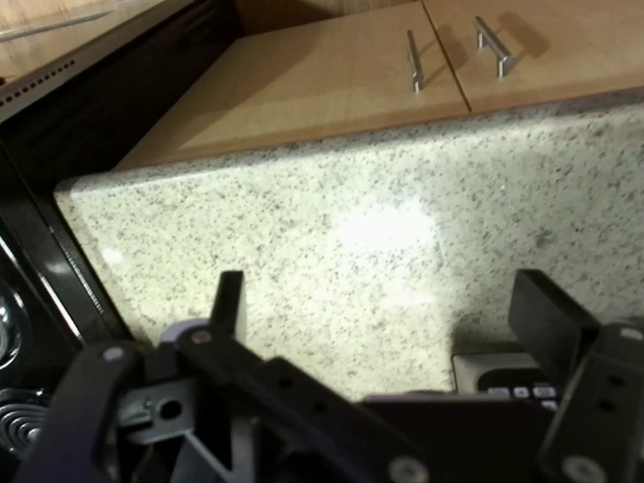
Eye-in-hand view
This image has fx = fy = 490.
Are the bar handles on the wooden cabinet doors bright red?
No, they're silver metal.
Which one's further back, the surface at (639, 26) or the surface at (408, 115)?
surface at (639, 26)
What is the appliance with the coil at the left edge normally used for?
Cooking food
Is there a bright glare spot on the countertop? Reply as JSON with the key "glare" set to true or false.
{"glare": true}
